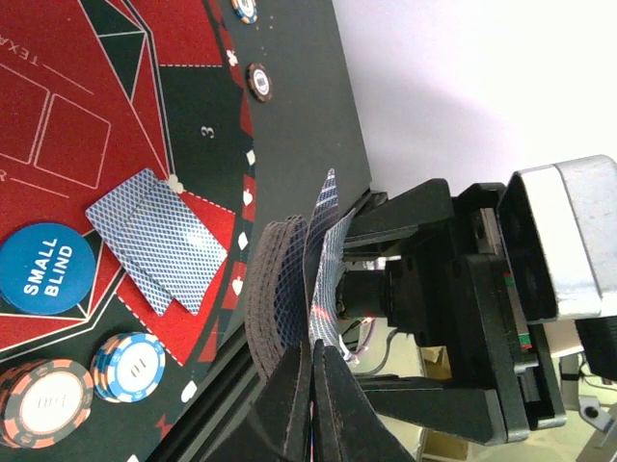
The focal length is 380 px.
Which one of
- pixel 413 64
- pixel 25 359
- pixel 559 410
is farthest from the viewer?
pixel 413 64

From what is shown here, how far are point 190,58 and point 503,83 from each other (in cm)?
51.0

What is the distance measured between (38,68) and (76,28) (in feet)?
0.132

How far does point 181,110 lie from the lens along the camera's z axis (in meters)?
0.294

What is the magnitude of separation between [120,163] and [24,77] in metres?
0.066

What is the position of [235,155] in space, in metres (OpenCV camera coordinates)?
(-0.068, -0.072, 0.348)

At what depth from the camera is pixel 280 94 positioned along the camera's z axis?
432 mm

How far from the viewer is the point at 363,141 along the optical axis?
0.729 metres

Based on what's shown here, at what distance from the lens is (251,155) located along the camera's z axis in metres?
0.369

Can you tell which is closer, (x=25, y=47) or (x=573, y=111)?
(x=25, y=47)

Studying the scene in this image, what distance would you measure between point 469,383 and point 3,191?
0.763 feet

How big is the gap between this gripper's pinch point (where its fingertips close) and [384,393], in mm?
62

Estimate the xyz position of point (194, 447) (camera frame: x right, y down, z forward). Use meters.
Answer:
(-0.086, 0.159, 0.279)

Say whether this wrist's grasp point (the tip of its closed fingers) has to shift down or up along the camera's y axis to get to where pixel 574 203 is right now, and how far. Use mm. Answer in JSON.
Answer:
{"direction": "up", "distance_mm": 41}

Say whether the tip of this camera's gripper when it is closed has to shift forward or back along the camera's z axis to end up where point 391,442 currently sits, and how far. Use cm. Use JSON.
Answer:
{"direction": "back", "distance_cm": 4.4}

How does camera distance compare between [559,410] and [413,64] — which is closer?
[559,410]

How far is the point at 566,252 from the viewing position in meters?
0.093

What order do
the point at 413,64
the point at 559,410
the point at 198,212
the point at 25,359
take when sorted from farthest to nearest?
the point at 413,64
the point at 198,212
the point at 25,359
the point at 559,410

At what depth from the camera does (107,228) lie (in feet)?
0.747

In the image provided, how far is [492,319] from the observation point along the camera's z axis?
0.477 feet

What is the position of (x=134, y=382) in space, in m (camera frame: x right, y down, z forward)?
(-0.105, 0.090, 0.225)

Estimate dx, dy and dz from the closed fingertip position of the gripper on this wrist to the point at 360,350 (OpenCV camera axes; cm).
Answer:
(7.2, 13.8, 45.6)

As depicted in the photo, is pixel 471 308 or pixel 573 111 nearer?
pixel 471 308

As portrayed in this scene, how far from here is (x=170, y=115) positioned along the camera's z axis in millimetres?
284

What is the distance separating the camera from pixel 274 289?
0.376 ft

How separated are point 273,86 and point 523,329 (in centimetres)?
36.3

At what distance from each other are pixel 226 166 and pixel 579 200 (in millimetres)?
284
